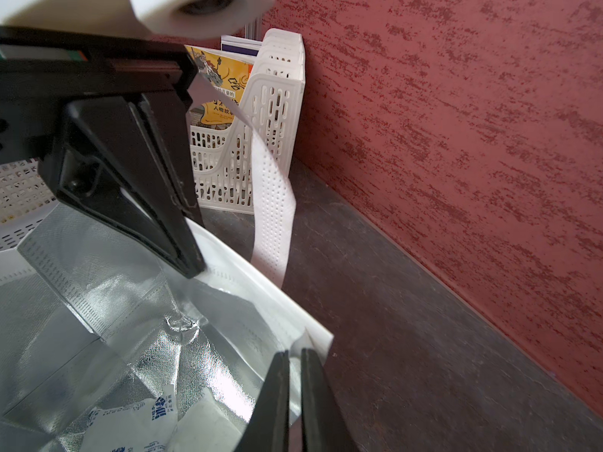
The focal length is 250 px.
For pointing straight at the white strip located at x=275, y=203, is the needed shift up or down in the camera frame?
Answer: up
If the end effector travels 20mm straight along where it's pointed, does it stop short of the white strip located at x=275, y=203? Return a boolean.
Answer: true
